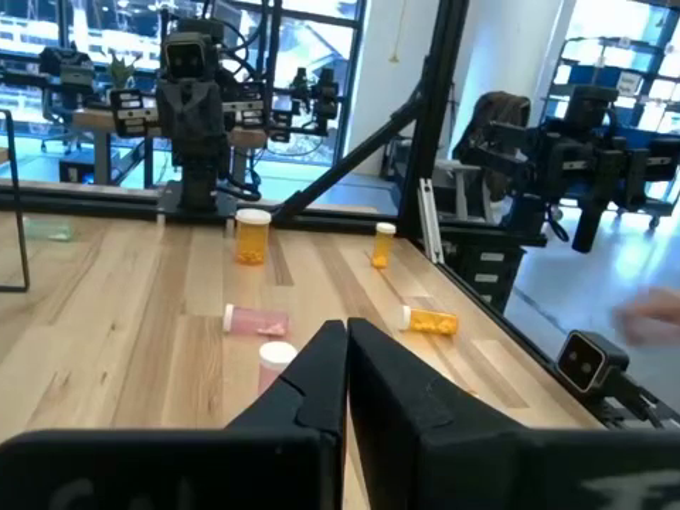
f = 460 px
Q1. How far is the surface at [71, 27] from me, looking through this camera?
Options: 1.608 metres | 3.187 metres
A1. 3.187 metres

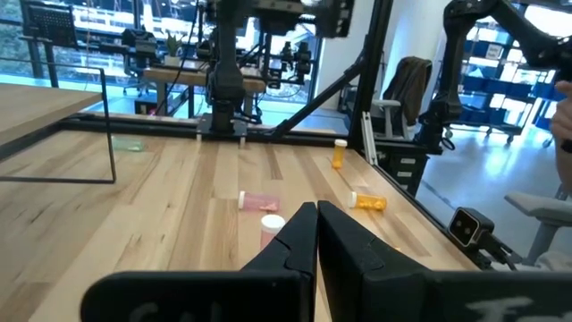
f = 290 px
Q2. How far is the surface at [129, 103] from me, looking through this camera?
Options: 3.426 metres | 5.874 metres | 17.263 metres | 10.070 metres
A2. 3.426 metres

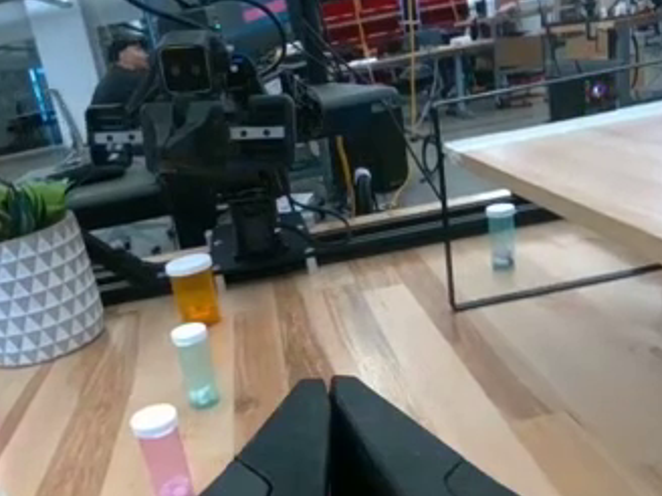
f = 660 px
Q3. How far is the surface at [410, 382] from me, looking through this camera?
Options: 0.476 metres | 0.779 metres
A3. 0.476 metres

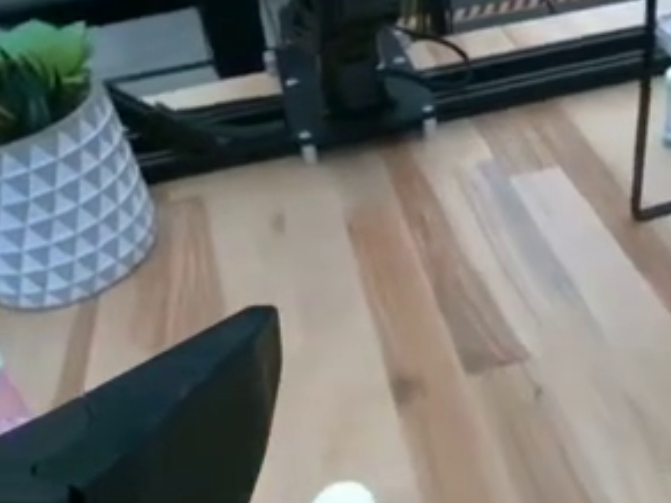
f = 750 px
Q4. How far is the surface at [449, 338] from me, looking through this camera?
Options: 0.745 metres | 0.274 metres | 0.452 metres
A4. 0.452 metres

